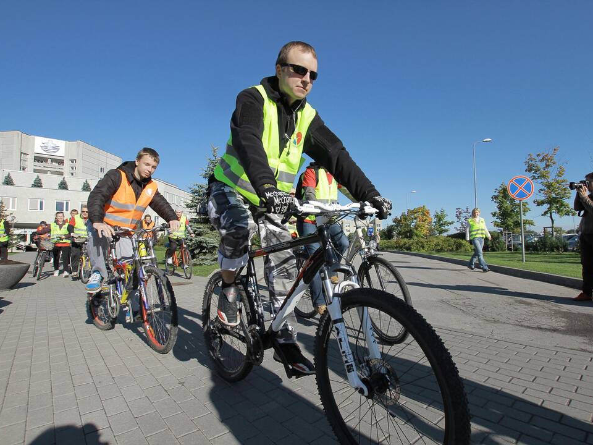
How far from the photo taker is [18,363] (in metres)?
3.74

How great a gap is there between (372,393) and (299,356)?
2.29 ft

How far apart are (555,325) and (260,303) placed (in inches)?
159

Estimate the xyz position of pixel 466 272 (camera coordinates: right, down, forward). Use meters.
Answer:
(5.22, 1.54, 11.17)

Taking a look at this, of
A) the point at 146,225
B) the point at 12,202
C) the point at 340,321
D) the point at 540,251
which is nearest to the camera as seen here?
the point at 340,321

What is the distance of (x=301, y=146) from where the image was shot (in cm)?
285

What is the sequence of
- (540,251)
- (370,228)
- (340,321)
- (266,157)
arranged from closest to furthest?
1. (340,321)
2. (266,157)
3. (370,228)
4. (540,251)

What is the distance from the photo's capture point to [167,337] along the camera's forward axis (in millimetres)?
3831

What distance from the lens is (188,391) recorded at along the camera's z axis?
2897 mm

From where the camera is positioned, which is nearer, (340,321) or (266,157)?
(340,321)

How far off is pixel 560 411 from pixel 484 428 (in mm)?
582

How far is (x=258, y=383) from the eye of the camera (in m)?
3.00

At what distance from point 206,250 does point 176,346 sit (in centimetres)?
1196

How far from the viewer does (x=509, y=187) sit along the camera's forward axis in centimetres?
1232

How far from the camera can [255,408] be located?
2562 mm

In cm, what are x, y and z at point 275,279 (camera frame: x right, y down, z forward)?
(-16, 44, 289)

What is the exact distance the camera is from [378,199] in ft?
7.12

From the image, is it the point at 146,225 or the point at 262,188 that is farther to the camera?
the point at 146,225

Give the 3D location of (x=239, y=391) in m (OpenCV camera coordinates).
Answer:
(-0.43, 1.29, 2.86)

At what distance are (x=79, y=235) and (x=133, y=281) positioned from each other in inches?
359

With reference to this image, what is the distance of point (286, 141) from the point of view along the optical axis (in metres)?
2.78

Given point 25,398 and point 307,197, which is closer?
point 25,398
